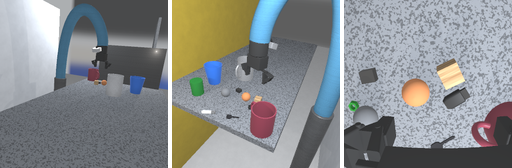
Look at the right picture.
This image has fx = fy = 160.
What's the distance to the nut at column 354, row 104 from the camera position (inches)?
9.9in
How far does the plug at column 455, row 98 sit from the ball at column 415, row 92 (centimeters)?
6.6cm
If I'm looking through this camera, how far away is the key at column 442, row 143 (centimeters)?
28.1cm
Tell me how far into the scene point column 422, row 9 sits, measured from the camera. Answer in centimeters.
20.7cm
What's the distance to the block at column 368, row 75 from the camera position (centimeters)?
22.9cm
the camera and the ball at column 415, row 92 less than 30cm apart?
yes
